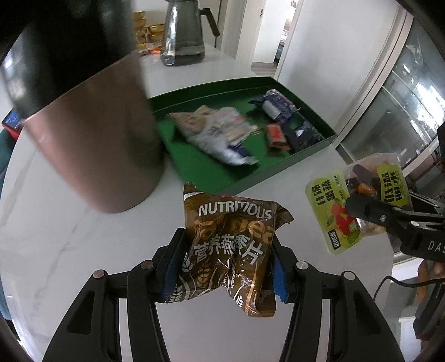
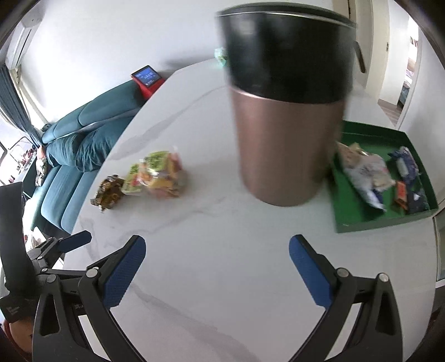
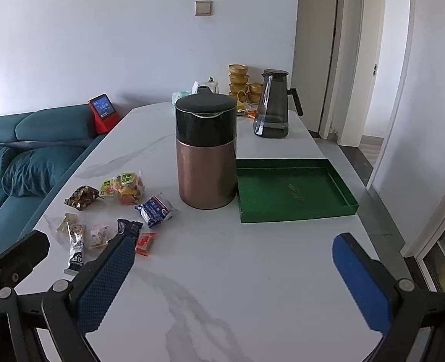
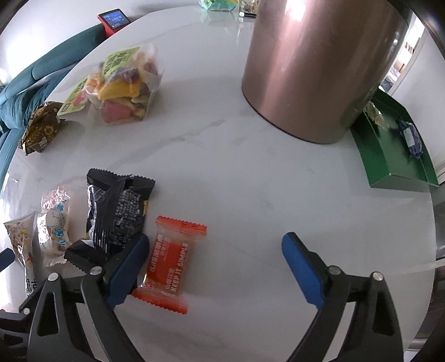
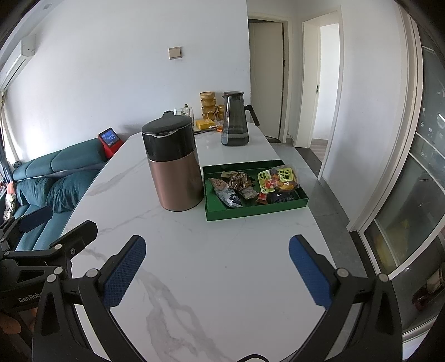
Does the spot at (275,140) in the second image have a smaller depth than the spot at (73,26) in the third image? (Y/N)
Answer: Y
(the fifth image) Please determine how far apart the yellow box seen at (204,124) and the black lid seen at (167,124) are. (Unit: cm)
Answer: 63.3cm
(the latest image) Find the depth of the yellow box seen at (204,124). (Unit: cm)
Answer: 95.6cm
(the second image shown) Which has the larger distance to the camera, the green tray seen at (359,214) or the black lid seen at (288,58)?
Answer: the green tray
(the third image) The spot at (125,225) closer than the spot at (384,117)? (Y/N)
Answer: Y
